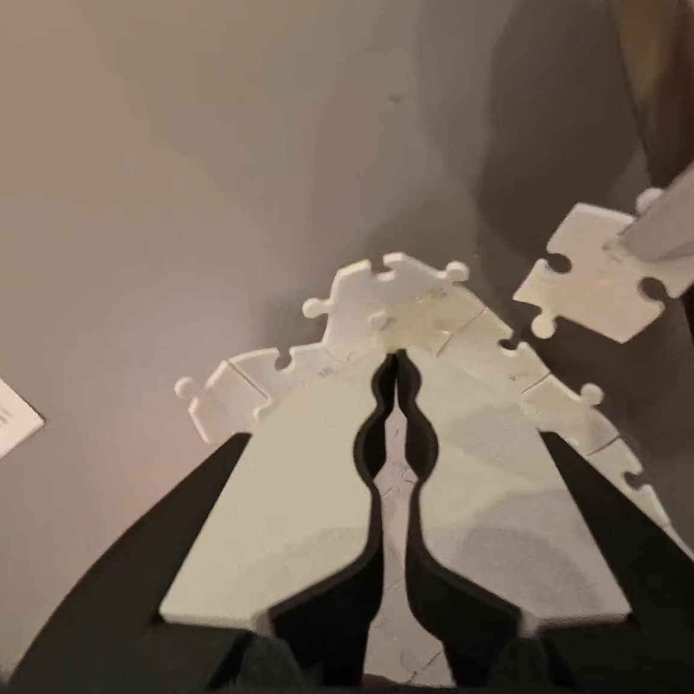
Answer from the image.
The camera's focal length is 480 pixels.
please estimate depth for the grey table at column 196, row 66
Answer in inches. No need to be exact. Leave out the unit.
5

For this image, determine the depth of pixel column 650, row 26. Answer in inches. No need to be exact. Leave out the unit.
4

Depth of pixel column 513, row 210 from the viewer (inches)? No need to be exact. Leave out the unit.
5

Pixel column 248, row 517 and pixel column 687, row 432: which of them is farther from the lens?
pixel column 687, row 432

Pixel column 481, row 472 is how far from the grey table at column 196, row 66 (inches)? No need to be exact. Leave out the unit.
5

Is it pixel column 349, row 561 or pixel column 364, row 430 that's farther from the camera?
pixel column 364, row 430

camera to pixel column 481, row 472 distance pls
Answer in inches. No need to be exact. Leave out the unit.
3

